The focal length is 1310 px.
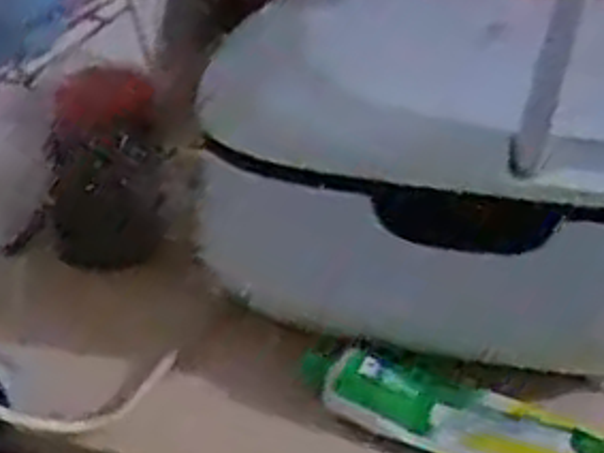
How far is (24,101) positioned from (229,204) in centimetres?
18.6

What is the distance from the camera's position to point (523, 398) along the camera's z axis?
2.461ft

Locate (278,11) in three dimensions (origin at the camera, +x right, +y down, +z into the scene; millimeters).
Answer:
(-16, -147, 899)

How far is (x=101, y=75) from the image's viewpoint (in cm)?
84.8

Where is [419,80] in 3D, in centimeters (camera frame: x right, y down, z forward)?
(7.7, -9.7, 88.4)

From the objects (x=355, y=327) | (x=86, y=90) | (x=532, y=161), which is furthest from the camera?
(x=86, y=90)

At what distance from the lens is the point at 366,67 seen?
865 mm

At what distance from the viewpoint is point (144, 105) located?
881mm

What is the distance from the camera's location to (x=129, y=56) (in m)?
0.848

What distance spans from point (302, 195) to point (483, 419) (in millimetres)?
154

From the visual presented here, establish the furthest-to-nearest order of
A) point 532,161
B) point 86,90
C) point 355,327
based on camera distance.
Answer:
point 86,90, point 355,327, point 532,161

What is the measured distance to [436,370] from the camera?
2.387 ft

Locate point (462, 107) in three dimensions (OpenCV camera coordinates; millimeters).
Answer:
(106, -80, 897)

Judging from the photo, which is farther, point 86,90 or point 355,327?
point 86,90

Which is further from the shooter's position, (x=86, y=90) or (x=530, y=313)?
(x=86, y=90)

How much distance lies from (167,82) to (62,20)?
0.098 metres

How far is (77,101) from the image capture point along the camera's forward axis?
85.1 centimetres

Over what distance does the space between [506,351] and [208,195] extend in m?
0.188

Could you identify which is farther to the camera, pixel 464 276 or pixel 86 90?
pixel 86 90

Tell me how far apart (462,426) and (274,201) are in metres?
0.155

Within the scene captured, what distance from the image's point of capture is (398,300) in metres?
0.739

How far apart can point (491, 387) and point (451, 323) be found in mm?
41

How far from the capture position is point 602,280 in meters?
0.718
